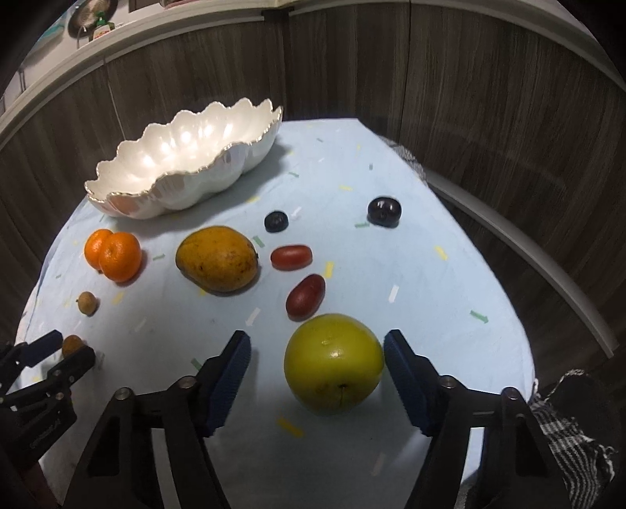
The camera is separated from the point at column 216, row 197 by 0.25 m.
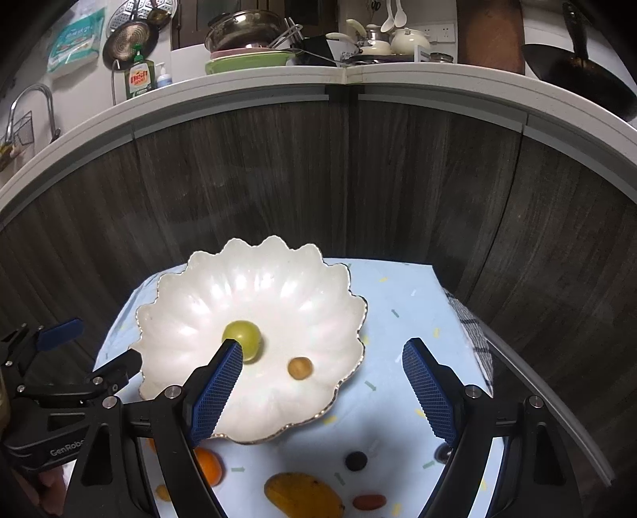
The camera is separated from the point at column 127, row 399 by 0.22 m.
